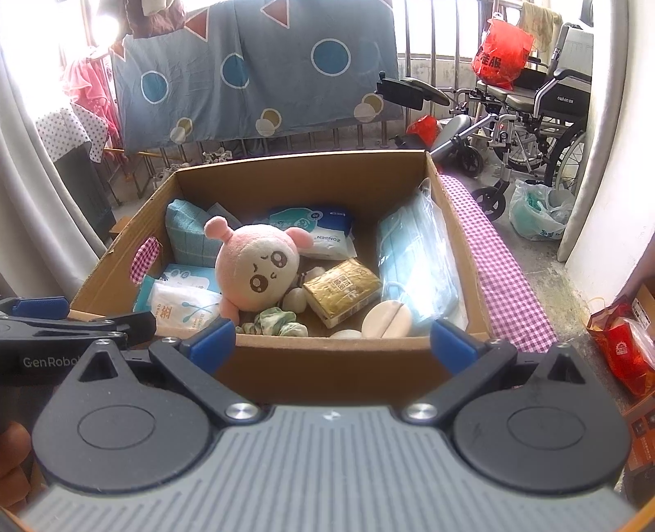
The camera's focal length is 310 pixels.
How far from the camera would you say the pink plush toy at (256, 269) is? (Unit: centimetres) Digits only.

31.1

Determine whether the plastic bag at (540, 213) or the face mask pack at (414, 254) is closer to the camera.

face mask pack

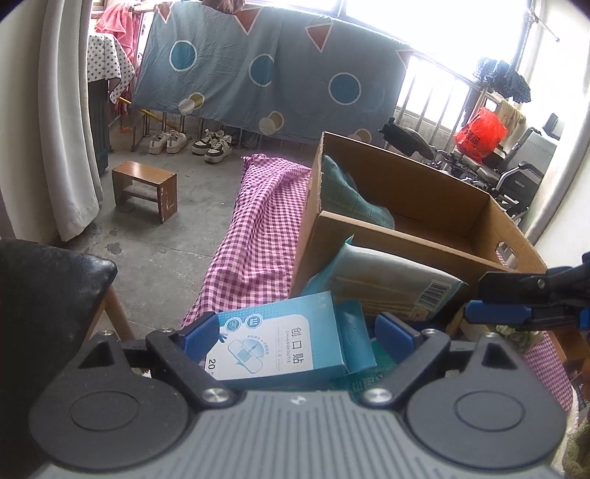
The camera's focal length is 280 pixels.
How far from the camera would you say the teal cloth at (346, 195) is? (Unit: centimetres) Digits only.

40.3

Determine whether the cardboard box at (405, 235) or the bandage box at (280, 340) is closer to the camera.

bandage box

